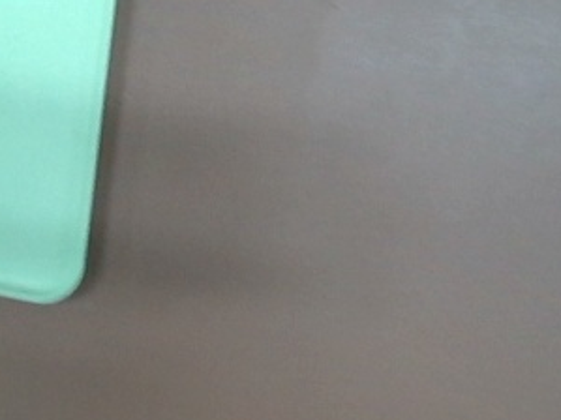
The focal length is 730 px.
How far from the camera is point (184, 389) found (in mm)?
555

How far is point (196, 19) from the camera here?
0.509 m

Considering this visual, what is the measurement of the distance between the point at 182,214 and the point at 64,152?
3.77 inches

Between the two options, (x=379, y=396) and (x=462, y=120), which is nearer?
(x=462, y=120)

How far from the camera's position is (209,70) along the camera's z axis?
0.514 meters

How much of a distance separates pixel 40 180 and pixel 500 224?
0.333 m

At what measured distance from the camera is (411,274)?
0.526m

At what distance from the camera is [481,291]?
52.5 cm

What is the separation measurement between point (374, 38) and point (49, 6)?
224 millimetres

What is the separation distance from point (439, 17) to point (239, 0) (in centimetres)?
13.5

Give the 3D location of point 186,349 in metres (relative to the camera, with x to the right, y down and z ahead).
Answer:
(-0.072, 0.107, 0.549)

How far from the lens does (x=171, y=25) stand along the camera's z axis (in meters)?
0.511

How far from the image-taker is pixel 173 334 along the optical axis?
548 mm

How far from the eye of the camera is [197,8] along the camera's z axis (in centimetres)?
50.8

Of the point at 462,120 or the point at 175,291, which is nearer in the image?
the point at 462,120

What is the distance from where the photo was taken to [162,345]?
550 millimetres

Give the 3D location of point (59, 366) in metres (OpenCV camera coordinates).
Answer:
(-0.174, 0.123, 0.559)

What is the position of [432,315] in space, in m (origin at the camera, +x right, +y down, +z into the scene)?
(0.111, 0.078, 0.530)

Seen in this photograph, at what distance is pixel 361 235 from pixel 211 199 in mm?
111

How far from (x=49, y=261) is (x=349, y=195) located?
228 mm
